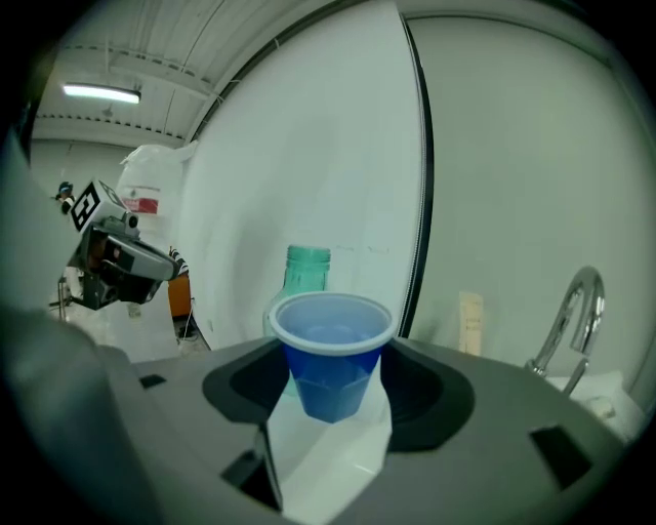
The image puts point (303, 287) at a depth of 20.8 cm.
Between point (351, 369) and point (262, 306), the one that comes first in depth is point (351, 369).
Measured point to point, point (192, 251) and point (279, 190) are 125.8 cm apart.
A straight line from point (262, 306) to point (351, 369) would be 48.4 cm long.
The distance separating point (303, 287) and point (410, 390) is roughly 17.1 cm.
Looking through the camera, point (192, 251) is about 108.7 cm away.
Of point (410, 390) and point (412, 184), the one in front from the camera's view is point (410, 390).
